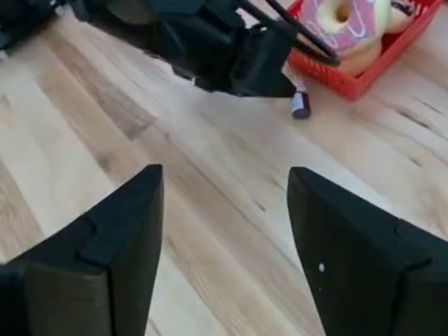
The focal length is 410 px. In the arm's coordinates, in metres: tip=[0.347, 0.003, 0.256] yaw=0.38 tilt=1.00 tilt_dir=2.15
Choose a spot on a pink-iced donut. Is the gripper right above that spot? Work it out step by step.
Pink-iced donut: at (346, 3)
Where the gripper would land: (303, 327)
Offset right in the image: about 0.085 m
Offset up in the image: about 0.259 m
Image right, in the arm's axes = (cos(yaw), sin(yaw)) = (cos(0.38), sin(0.38)) = (0.929, 0.371)
Image up, in the arm's axes = (-sin(yaw), cos(yaw)) = (-0.371, 0.929)
Move = offset right * image right + offset up * image up = 0.085 * (0.929, 0.371) + 0.259 * (-0.371, 0.929) = (-0.017, 0.272) m
New position = tip + move = (0.347, 0.003) + (-0.017, 0.272) = (0.330, 0.275) m
Distance to move = sqrt((-0.017)^2 + 0.272^2) = 0.273 m
Lined up (within 0.02 m)? 0.273 >= 0.02, so no
